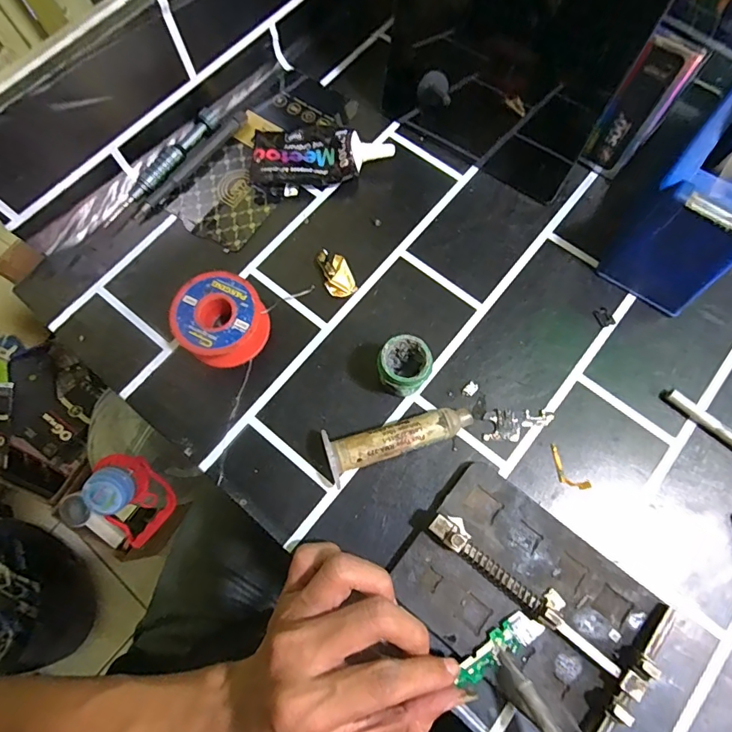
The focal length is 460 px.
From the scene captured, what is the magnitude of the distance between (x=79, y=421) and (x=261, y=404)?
832 millimetres

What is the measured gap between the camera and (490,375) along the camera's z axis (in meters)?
0.289

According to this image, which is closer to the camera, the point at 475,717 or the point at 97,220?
the point at 475,717

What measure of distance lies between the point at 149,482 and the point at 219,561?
0.223m

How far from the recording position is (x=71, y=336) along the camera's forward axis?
300mm

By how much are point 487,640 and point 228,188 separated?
33.1 centimetres

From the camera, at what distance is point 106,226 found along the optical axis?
318 mm

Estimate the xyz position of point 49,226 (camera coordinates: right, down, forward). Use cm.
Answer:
(-20.9, -9.2, 30.3)

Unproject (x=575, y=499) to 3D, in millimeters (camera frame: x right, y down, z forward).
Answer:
(121, 77, 265)

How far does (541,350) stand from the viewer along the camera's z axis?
29.4cm

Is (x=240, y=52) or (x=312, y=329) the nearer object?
(x=312, y=329)

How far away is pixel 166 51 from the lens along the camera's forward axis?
11.55 inches

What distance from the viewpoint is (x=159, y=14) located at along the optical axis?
0.906 ft

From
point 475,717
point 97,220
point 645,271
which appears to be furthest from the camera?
point 97,220

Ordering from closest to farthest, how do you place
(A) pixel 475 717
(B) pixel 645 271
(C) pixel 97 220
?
(A) pixel 475 717, (B) pixel 645 271, (C) pixel 97 220

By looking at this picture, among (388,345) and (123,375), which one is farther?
(123,375)

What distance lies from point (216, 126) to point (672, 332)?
1.147 feet

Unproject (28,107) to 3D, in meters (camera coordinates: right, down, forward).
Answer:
(-0.187, -0.144, 0.255)

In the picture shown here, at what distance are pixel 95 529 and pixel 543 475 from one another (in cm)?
91.5

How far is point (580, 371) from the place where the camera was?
28.9 centimetres

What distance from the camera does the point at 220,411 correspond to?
0.284m

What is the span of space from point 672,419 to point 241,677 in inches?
11.58

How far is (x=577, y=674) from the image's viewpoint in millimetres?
234
